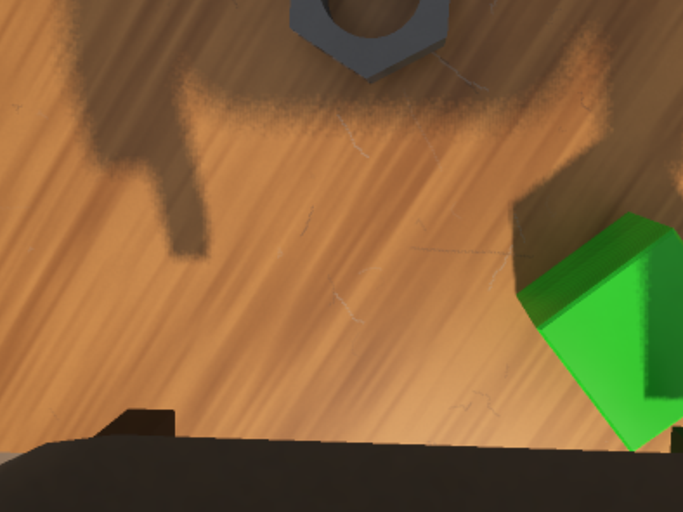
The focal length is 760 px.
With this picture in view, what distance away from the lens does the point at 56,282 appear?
18.6 centimetres

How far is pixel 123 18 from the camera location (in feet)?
0.57

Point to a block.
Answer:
(640,327)

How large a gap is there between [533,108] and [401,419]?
0.08 m

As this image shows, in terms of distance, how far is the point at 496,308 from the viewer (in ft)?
0.58

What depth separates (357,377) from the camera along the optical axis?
0.18 meters

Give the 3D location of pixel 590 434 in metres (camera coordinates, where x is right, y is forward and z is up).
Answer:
(0.060, 0.180, -0.043)

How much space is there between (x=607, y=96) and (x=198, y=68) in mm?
93

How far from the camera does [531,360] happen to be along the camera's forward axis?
0.584 feet

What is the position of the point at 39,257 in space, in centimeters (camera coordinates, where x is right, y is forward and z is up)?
(-7.1, 18.6, 0.0)

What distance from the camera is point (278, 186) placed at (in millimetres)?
177

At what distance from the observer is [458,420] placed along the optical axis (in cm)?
18.2

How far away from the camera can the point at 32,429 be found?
193 millimetres
